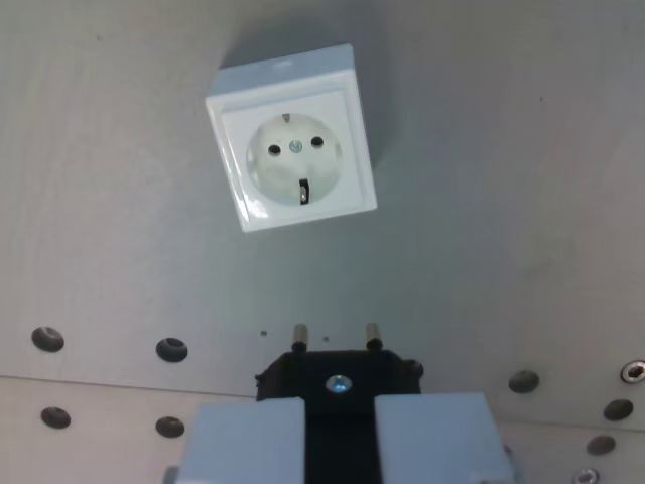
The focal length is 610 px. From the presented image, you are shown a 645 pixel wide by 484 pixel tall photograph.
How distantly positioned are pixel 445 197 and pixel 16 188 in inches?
8.41

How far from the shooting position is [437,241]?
322 mm

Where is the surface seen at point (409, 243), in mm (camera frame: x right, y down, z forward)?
(45, -2, 322)

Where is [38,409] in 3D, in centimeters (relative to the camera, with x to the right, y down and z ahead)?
(-17.5, 9.9, 37.5)

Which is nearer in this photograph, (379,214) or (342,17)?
(342,17)

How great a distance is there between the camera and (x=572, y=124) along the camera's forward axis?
29.3 cm

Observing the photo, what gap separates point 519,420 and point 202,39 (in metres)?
0.289

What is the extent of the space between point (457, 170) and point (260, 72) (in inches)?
4.34

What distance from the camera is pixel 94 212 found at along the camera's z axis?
31.0 cm

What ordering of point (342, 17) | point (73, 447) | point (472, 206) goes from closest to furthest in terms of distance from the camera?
point (342, 17) → point (472, 206) → point (73, 447)

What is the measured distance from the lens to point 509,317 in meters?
0.346

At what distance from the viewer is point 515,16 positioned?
269 millimetres

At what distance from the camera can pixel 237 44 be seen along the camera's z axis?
0.270 meters

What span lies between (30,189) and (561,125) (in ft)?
0.854

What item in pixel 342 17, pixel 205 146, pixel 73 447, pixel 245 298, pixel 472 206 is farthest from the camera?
pixel 73 447

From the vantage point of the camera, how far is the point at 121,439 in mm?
387

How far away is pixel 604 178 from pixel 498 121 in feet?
0.211

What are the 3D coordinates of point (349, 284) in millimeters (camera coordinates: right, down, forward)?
(13, 21, 334)

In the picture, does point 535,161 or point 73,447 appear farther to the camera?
point 73,447

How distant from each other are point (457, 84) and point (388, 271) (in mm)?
104

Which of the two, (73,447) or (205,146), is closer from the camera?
(205,146)

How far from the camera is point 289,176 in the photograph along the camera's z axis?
0.266m

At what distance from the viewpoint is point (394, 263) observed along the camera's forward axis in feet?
1.076
